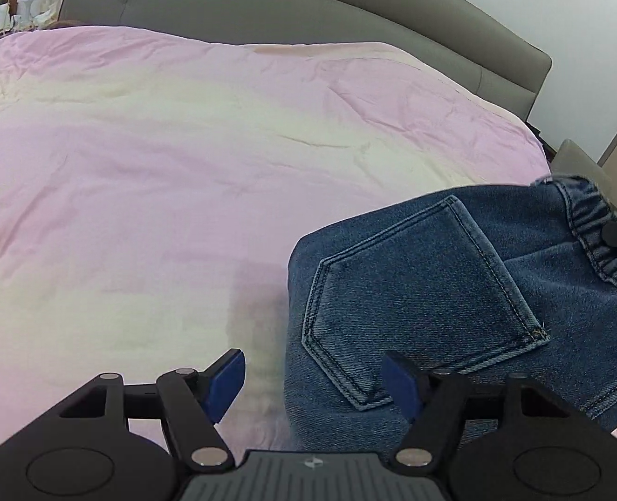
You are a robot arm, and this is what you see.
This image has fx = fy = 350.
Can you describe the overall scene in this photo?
A dark blue denim item with a stitched pocket lies on a bed covered in soft pink and pale yellow bedding. A grey headboard runs along the back, and black gripper parts with blue pads are at the bottom edge.
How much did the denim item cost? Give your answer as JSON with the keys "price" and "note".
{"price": null, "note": "The price can't be told from the photo."}
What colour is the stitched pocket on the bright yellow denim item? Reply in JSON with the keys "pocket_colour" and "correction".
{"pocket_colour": "dark blue", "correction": "The denim item is dark blue, not bright yellow."}
does the surface at <438, 2> sit closer to the lens than the surface at <424, 167> does
Nope
Give me the depth of the pink duvet near <172, 172>. Use a full sentence.
Seen from the camera, the pink duvet near <172, 172> lies at a depth of 388 mm.
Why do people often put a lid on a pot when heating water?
A lid traps heat, so the water boils faster and uses less energy.
